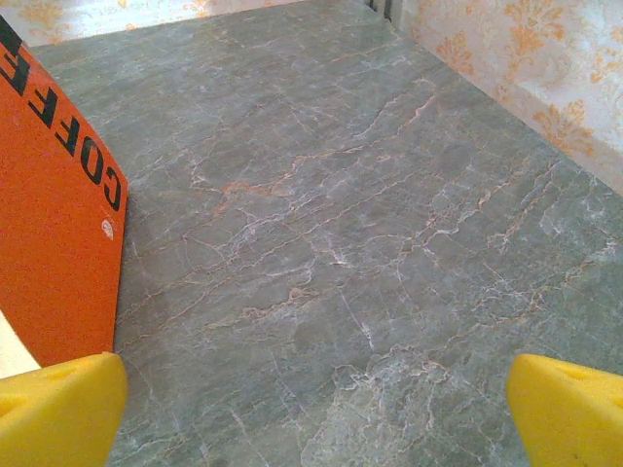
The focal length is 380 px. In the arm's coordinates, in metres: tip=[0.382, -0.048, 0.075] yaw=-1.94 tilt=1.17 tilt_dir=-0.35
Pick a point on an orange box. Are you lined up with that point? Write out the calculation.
Orange box: pixel (50, 213)
Where the gripper would land, going straight down: (323, 435)
Offset right in the image ≈ -0.097 m
Offset up in the image ≈ 0.060 m
Image right, in the arm's axes = (cos(yaw), sin(yaw)) = (cos(-1.94), sin(-1.94)) = (-0.361, -0.933)
Image up, in the arm's axes = (-sin(yaw), cos(yaw)) = (0.933, -0.361)
Move = offset right · image right + offset up · image up = -0.097 · (-0.361, -0.933) + 0.060 · (0.933, -0.361) = (0.091, 0.069) m
Goal = tip + move = (0.382, -0.048) + (0.091, 0.069) = (0.473, 0.021) m
Length of the move = √(0.091² + 0.069²) = 0.114 m
Lined up (within 0.02 m)? 0.114 ≥ 0.02, so no
